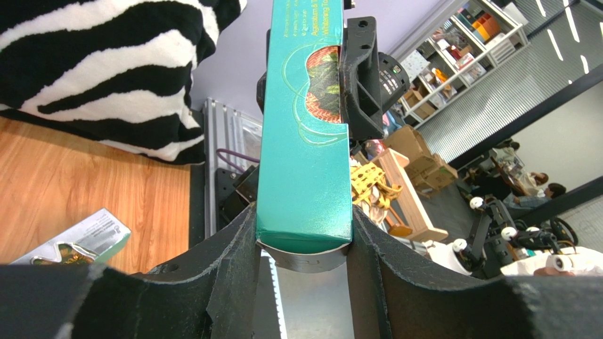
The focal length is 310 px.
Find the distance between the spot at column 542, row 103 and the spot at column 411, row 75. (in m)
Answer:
2.149 m
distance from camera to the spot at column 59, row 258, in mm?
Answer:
327 mm
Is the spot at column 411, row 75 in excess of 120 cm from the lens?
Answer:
yes
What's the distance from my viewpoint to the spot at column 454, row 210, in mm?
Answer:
4091 mm
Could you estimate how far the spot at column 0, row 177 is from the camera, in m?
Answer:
0.367 m
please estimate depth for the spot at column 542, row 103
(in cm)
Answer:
357.3 cm
